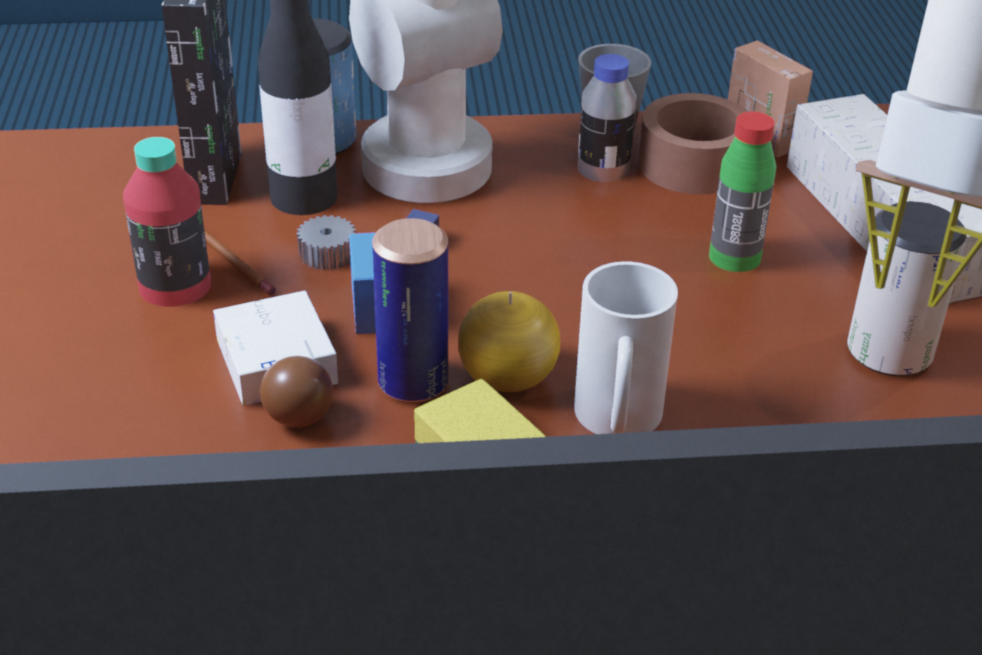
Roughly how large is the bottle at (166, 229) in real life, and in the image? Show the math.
True span ≈ 13.8 cm
Edge pixels: (152, 137), (178, 305)
Span in pixels = √((178 − 152)² + (305 − 137)²) = 170 px
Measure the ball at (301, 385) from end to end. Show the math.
True span ≈ 5.1 cm
Edge pixels: (271, 416), (322, 365)
Span in pixels = √((322 − 271)² + (416 − 365)²) = 72 px
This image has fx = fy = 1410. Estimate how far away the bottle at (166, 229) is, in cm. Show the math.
Distance from the camera = focal length × true span / span in pixels = 1410 × 13.8 / 170 = 114.5 cm
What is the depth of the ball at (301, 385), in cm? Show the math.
Distance from the camera = focal length × true span / span in pixels = 1410 × 5.1 / 72 = 99.9 cm
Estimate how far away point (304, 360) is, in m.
1.000
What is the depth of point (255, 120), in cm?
314.4
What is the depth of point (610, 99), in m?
1.243
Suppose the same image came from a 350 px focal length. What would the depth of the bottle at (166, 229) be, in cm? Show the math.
Distance from the camera = focal length × true span / span in pixels = 350 × 13.8 / 170 = 28.4 cm
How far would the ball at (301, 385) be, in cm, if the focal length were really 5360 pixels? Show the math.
Distance from the camera = focal length × true span / span in pixels = 5360 × 5.1 / 72 = 379.7 cm
